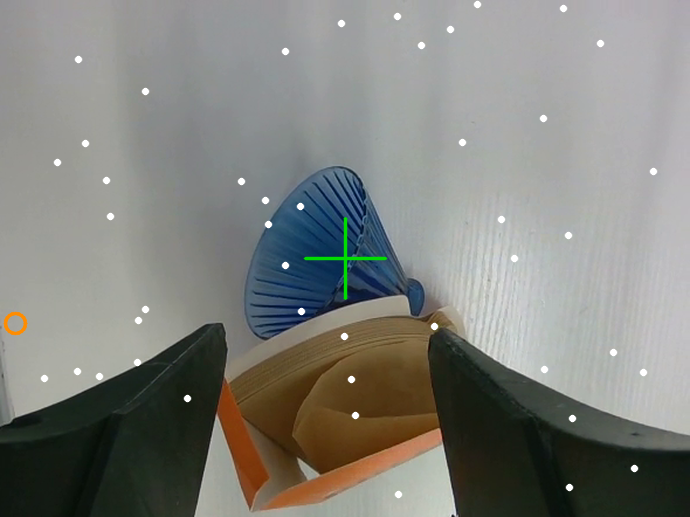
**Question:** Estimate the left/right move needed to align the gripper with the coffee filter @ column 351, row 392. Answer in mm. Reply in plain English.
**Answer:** The sideways correction needed to align the end effector with the coffee filter @ column 351, row 392 is 13 mm to the right.

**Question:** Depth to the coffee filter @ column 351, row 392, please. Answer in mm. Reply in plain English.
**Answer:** The coffee filter @ column 351, row 392 appears at a camera distance of 210 mm.

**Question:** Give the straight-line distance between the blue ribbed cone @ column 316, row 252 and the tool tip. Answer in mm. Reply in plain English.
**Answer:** The distance from the fingertips to the blue ribbed cone @ column 316, row 252 is 124 mm.

